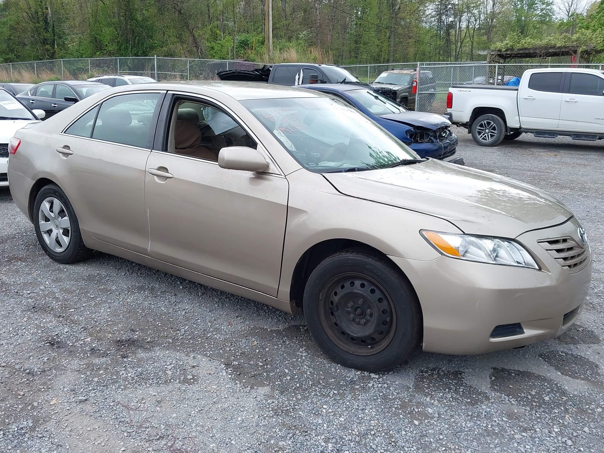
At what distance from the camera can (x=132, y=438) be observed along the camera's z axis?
2.75 meters

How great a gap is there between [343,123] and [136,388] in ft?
7.98

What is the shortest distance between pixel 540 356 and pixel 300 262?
1.65 meters

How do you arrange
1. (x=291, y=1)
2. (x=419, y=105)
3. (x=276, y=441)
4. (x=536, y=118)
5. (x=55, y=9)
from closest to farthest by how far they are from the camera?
(x=276, y=441) → (x=536, y=118) → (x=419, y=105) → (x=291, y=1) → (x=55, y=9)

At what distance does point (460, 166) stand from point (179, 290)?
97.9 inches

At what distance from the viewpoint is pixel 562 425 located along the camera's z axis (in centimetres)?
289

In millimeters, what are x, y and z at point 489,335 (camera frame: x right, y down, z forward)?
(1012, 587, 3034)

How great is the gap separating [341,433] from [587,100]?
12.4 meters

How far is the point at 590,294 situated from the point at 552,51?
21.5m

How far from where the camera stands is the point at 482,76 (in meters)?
20.7

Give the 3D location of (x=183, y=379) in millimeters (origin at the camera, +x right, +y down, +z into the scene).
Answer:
(-693, 891, 3283)

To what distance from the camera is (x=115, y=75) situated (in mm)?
28039

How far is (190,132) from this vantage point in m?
4.18

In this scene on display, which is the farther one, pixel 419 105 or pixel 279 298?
pixel 419 105

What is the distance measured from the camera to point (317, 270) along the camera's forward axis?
3353mm

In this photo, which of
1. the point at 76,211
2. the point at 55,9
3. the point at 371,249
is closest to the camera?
the point at 371,249

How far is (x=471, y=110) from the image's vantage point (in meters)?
14.2

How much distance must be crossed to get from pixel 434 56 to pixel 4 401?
2399 inches

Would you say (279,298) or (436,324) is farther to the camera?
(279,298)

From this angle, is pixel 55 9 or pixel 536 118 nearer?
pixel 536 118

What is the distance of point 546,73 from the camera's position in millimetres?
13260

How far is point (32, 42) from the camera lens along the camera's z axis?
5437 centimetres

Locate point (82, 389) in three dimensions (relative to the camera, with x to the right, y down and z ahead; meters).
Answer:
(-1.23, 0.92, 3.17)
